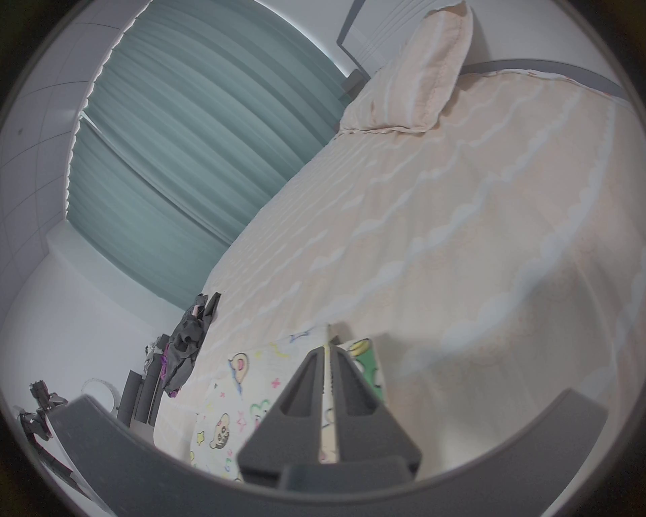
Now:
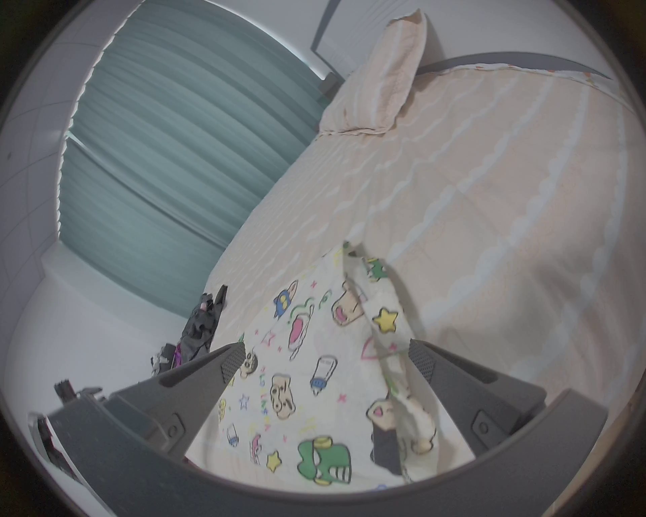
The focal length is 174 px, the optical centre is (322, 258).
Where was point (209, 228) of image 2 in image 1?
[215, 223]
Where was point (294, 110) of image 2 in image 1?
[314, 107]
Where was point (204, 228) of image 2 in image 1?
[210, 223]
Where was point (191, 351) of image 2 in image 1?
[176, 360]
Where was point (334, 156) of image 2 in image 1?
[356, 156]
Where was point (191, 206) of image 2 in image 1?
[198, 199]
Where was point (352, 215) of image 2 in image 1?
[382, 245]
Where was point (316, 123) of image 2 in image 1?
[336, 122]
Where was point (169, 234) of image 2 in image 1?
[174, 225]
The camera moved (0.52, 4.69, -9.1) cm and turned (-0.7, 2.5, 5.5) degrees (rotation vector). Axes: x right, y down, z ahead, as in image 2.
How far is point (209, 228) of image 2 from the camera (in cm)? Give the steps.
Same point in image 1: (215, 223)
Lens distortion: too large to triangulate
Depth by eye ≈ 151.2 cm
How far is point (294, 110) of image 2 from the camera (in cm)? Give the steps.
Same point in image 1: (314, 107)
Lens distortion: too large to triangulate
Depth by eye ≈ 115.9 cm
